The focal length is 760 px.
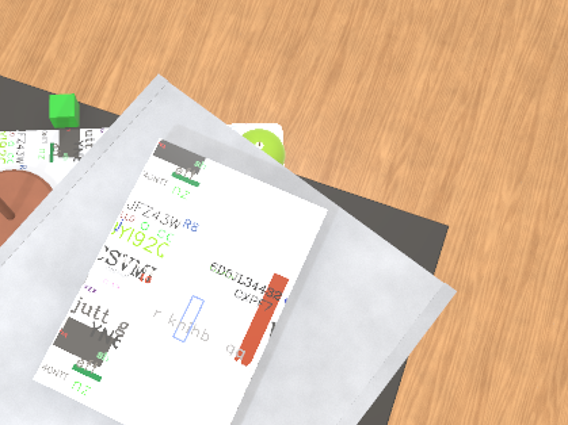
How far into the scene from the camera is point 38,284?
50.4 cm

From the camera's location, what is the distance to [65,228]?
1.701 feet

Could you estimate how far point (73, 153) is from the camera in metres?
0.981

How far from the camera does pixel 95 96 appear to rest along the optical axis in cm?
204.4

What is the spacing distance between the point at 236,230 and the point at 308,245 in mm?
50

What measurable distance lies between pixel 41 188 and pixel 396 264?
1.880 feet

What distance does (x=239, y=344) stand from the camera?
492 mm

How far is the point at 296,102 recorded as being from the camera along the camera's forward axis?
2076 millimetres

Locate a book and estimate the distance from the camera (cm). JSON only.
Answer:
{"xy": [182, 301], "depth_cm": 49.8}

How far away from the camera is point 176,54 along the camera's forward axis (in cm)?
210.0

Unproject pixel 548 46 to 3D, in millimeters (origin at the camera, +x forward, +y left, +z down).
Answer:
(2174, -712, -449)

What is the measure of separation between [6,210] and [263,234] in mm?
477

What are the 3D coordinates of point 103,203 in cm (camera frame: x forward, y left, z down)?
(52.6, 12.7, -0.7)

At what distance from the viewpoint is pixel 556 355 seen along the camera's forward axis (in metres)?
1.903

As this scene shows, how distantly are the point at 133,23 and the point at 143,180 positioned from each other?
1710mm

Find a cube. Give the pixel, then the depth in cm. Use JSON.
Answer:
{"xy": [64, 110], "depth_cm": 96.5}
